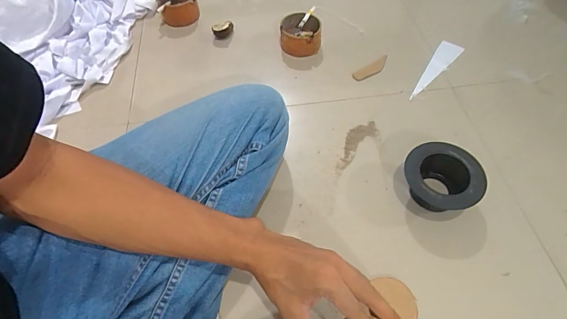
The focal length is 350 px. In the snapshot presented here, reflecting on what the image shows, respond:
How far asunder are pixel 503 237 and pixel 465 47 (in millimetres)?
428

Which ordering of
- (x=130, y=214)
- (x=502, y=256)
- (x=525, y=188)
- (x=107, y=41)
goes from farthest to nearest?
(x=107, y=41) → (x=525, y=188) → (x=502, y=256) → (x=130, y=214)

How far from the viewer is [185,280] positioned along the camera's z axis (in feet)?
1.319

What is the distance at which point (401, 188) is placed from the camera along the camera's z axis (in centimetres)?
53.9

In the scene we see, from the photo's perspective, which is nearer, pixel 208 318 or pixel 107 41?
pixel 208 318

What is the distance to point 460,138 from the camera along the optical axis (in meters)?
0.597

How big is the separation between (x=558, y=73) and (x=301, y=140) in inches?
20.89

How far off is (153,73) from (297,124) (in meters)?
0.335

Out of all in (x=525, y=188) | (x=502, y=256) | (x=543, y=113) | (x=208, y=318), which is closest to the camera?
(x=208, y=318)

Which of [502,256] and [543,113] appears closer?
[502,256]

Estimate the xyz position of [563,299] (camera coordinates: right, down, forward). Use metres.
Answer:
(0.362, 0.181, 0.452)

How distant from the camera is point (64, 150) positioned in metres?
0.334

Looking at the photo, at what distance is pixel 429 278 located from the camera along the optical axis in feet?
1.540

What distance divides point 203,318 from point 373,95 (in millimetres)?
474

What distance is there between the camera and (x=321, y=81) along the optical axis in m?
0.681

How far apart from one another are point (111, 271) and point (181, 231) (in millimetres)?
88

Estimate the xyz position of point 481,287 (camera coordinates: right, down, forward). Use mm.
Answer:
(261, 168, 461)

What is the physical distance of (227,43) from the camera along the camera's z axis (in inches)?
29.18

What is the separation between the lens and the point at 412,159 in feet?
1.651

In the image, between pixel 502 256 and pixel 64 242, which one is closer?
pixel 64 242

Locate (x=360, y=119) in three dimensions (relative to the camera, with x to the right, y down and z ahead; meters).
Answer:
(0.136, -0.070, 0.621)

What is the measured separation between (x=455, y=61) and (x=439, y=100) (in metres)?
0.120

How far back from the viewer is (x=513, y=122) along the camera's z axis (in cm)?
63.7
